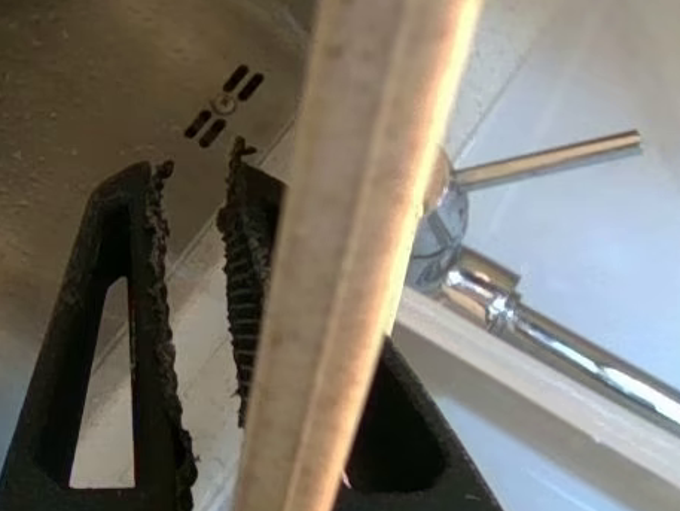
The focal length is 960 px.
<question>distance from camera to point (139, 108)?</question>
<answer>Approx. 45.1 cm</answer>
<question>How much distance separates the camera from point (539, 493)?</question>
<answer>Approx. 50.7 cm</answer>
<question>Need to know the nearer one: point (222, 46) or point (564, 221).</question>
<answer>Point (222, 46)</answer>
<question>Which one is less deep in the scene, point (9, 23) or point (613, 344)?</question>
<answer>Point (9, 23)</answer>
